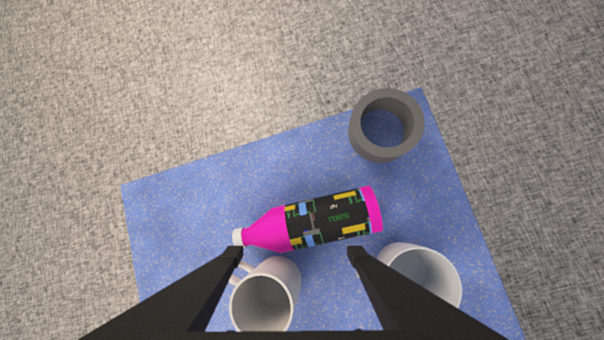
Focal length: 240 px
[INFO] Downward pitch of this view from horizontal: 80 degrees
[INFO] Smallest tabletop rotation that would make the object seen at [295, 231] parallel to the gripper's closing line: 13 degrees
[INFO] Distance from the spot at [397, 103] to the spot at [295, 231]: 242 millimetres
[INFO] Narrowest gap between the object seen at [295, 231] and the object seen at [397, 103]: 43 millimetres
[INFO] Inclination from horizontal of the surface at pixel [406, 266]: 0 degrees
